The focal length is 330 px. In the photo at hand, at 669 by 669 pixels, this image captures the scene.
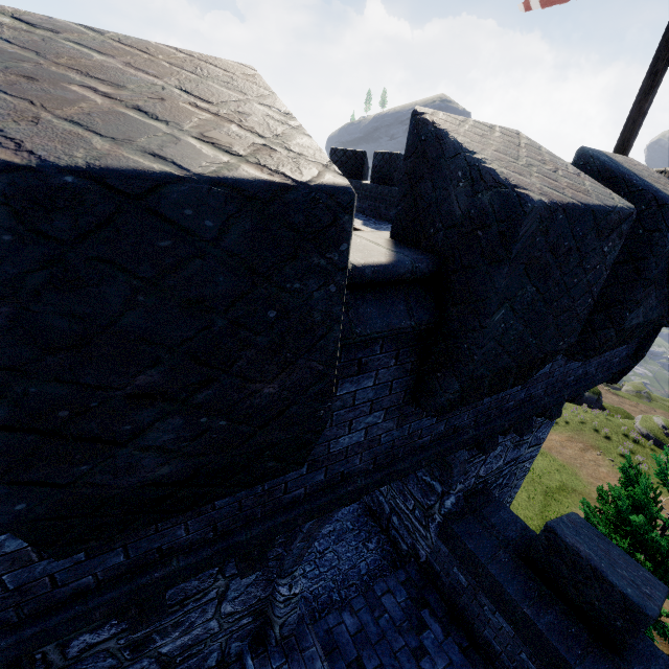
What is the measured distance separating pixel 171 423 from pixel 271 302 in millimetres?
620

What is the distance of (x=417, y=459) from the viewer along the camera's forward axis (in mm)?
3539

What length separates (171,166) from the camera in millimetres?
991

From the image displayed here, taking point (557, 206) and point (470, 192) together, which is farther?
point (470, 192)

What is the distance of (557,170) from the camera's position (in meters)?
2.53

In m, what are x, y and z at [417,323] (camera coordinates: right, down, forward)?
(0.62, -0.08, 2.48)

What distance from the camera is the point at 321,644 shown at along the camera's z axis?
5.57 metres

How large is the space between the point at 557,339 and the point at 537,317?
54 cm

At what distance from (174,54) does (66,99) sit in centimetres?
86

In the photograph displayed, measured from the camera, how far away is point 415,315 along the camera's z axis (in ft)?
8.15

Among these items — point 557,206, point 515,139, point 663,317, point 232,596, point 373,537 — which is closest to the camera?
point 557,206

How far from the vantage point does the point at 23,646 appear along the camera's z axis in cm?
221

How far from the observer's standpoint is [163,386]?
4.04 ft

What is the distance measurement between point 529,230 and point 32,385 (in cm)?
239

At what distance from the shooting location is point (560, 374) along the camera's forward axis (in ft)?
15.4

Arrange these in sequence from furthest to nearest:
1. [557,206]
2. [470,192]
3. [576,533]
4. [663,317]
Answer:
[576,533] > [663,317] > [470,192] > [557,206]

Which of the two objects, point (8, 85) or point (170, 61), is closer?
point (8, 85)

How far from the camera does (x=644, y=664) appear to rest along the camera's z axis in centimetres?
441

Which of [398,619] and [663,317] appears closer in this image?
[663,317]

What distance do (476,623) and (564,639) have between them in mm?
1562

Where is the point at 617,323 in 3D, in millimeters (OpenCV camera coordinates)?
(3117, -121, 3688)

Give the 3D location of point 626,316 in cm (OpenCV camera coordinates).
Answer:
(315, -20, 361)

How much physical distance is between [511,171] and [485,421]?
3014mm
